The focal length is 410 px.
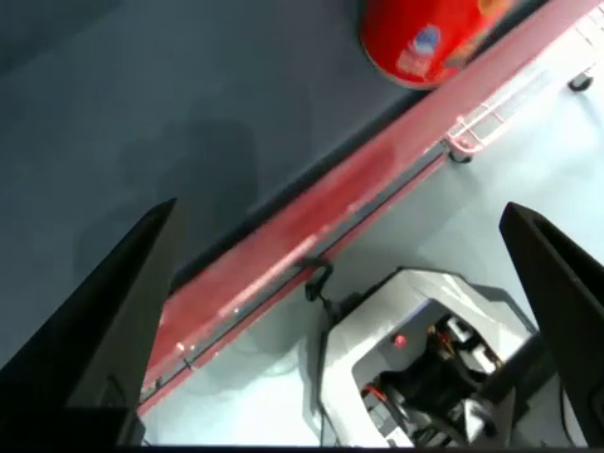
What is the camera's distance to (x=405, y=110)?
9.31 inches

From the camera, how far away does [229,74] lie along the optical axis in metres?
0.229

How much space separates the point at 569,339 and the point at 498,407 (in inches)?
11.33

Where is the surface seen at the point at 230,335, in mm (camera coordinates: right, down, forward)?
(-180, 276, 1039)

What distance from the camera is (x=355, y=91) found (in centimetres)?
23.2

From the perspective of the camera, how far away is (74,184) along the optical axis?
0.210 metres

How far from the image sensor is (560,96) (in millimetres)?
1290

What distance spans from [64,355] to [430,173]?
1221 millimetres

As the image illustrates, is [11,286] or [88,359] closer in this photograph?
[88,359]

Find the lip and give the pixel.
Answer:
(327,227)

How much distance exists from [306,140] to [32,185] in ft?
0.461

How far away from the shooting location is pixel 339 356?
2.985 feet

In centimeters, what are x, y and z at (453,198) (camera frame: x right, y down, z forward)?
(46.3, -8.5, 124.5)

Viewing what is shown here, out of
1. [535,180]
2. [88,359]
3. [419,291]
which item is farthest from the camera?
[535,180]

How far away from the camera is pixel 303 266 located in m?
1.072

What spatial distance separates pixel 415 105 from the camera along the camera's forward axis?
0.767 feet

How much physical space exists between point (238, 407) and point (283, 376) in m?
0.137

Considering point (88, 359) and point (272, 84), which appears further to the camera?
point (272, 84)
